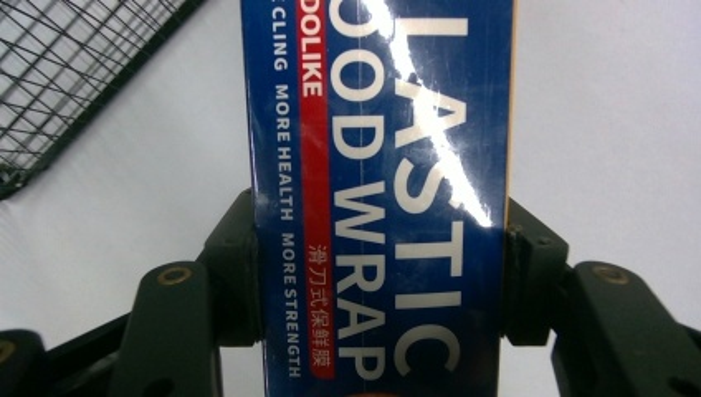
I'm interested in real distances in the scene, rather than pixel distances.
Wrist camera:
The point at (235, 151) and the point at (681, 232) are 28.3 centimeters apart.
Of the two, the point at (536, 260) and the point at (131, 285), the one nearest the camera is the point at (536, 260).
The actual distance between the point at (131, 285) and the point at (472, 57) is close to 22.9 centimeters.
